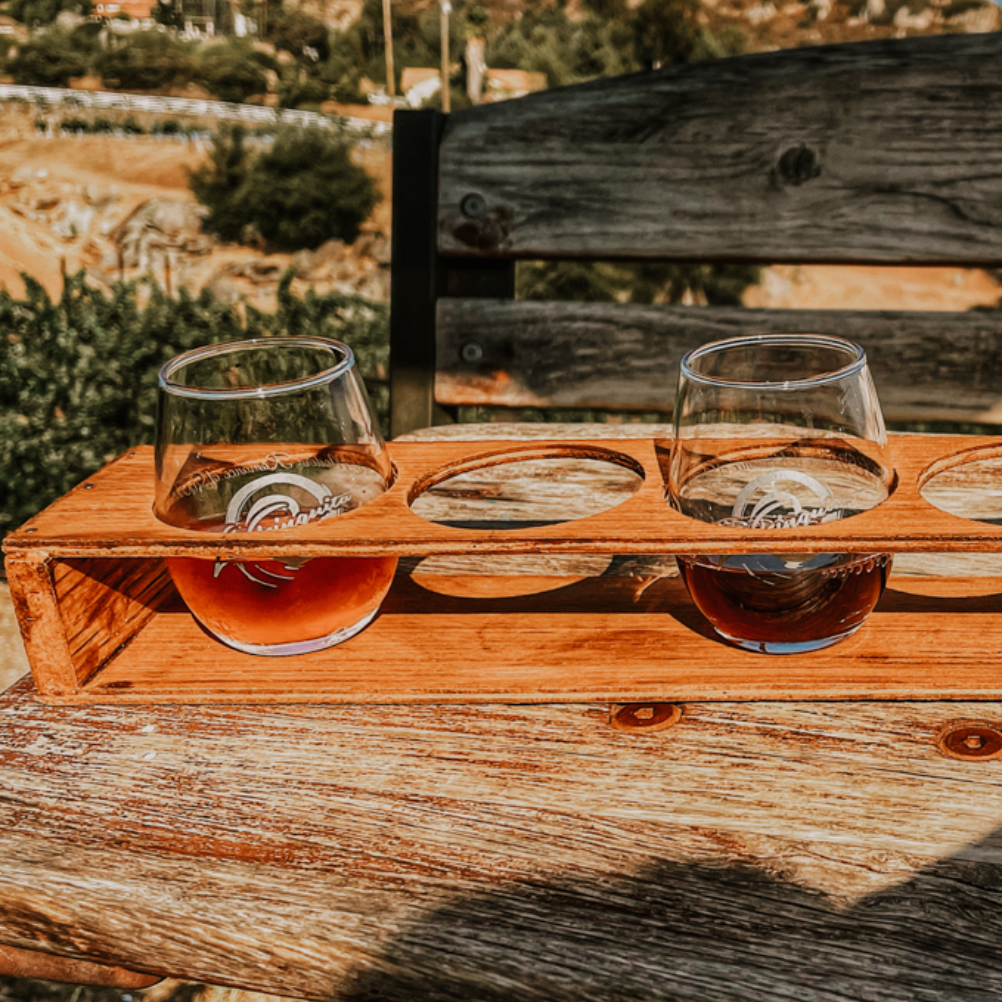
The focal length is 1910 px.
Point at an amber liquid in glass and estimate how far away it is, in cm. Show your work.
Location: (288, 580)
Edge pixels: (173, 557), (391, 574)
Size in the image = sqrt((391 - 173)**2 + (574 - 557)**2) = 219 px
Real size ~ 6.3 cm
Depth = focal length * real size / size in the image = 1910 * 6.3 / 219 = 54.9 cm
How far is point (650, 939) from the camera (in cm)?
47.0
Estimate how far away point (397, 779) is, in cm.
51.4
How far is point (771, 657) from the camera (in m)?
0.549
